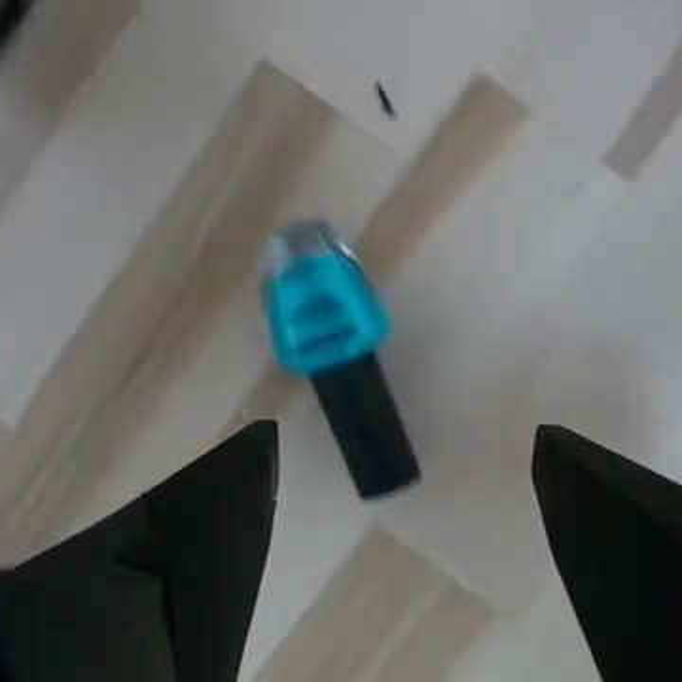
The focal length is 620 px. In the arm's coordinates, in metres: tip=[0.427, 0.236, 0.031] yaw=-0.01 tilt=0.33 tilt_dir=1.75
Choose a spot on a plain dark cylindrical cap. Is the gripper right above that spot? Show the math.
Plain dark cylindrical cap: at (351, 385)
Going straight down, the gripper lands at: (406, 419)
Offset right in the picture ≈ -0.012 m
Offset up in the picture ≈ 0.008 m
Picture right, in the arm's axes = (cos(yaw), sin(yaw)) = (cos(-0.01), sin(-0.01)) = (1.000, -0.010)
Picture up, in the arm's axes = (-sin(yaw), cos(yaw)) = (0.010, 1.000)
Move = offset right · picture right + offset up · picture up = -0.012 · (1.000, -0.010) + 0.008 · (0.010, 1.000) = (-0.012, 0.008) m
New position = tip + move = (0.427, 0.236) + (-0.012, 0.008) = (0.415, 0.244) m
Distance to move = √((-0.012)² + 0.008²) = 0.014 m
Lined up (within 0.02 m)? 0.014 < 0.02, so yes
